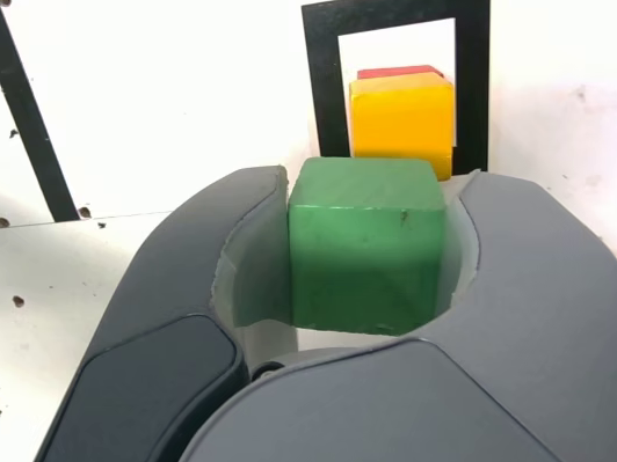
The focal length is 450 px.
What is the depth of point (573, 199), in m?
0.268
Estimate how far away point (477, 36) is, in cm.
23.9
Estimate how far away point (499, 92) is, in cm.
24.9
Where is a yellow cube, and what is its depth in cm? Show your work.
Location: (400, 114)
Endpoints: (351, 126), (452, 126)
Span in pixels = 452 - 351 = 101 px
True span ≈ 3.9 cm
Distance = focal length × true span / span in pixels = 450 × 3.9 / 101 = 17.4 cm
